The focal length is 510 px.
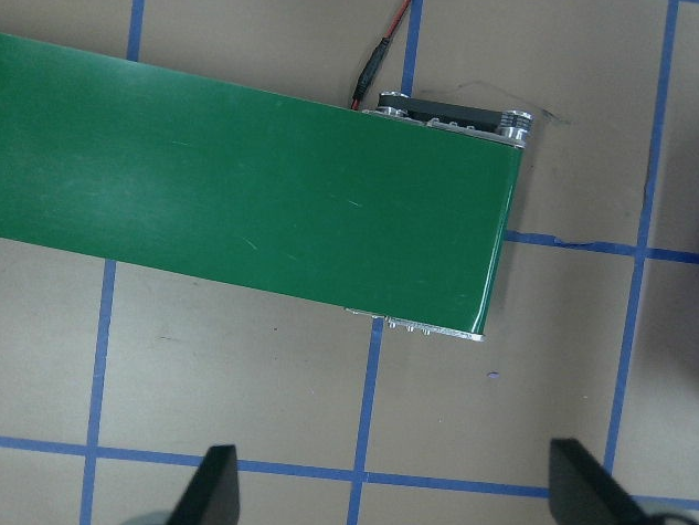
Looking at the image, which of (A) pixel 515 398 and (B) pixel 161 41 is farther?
(A) pixel 515 398

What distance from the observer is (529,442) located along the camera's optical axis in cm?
48.4

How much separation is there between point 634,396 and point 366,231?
1.034 feet

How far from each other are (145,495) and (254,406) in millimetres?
130

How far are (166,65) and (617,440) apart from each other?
0.544m

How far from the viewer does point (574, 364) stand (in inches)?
18.95

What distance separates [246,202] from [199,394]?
0.191 m

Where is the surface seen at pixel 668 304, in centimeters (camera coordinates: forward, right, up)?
(48.1, 30.4, -4.0)

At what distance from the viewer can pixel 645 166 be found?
1.548 ft

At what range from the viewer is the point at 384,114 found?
0.400 metres

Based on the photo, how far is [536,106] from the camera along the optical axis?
0.465 metres

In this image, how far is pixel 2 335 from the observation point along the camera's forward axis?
1.496 ft

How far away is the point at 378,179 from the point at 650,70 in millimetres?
291

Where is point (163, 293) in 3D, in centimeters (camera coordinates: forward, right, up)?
(46.0, -16.6, -2.8)

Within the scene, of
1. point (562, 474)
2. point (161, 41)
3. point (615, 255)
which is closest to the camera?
point (562, 474)

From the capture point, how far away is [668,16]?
464mm

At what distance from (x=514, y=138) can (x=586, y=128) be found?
0.121 metres

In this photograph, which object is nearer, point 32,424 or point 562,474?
point 562,474

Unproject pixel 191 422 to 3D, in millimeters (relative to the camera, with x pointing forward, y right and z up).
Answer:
(469, -144, -146)

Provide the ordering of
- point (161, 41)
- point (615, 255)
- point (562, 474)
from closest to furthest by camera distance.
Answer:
1. point (562, 474)
2. point (161, 41)
3. point (615, 255)

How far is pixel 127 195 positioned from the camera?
0.388m

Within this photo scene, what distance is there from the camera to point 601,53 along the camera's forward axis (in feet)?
1.521

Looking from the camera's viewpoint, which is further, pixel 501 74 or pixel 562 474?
pixel 501 74
